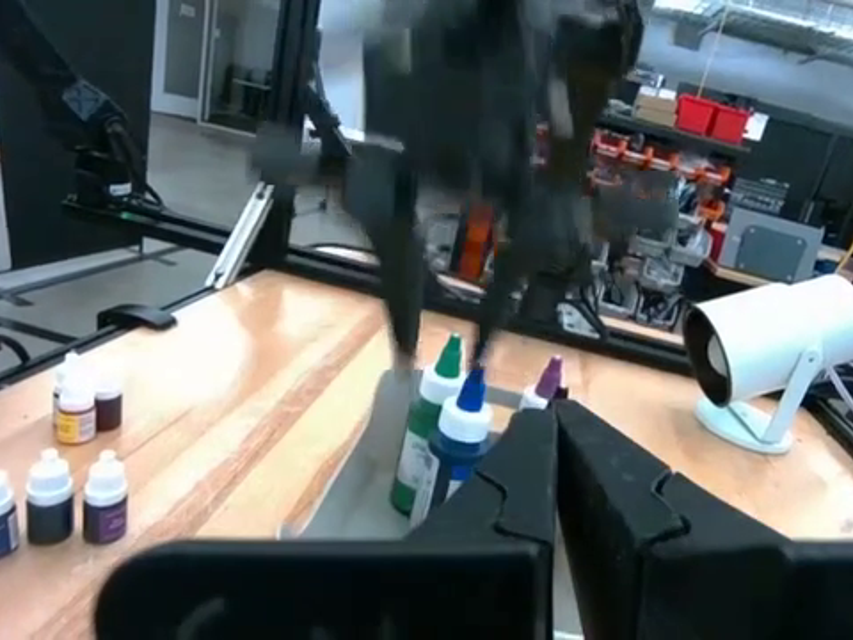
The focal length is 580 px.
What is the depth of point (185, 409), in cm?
41.7
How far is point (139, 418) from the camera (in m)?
0.393
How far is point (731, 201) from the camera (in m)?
2.323
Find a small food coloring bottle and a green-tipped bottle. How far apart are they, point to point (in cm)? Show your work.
Small food coloring bottle: at (105, 489), depth: about 28.2 cm
Green-tipped bottle: at (441, 383), depth: about 33.3 cm
Offset in the image plane: about 16.7 cm
Depth offset = 33.3 - 28.2 = 5.1 cm
Distance = sqrt(offset in the image plane^2 + depth offset^2) = sqrt(16.7^2 + 5.1^2) = 17.5 cm
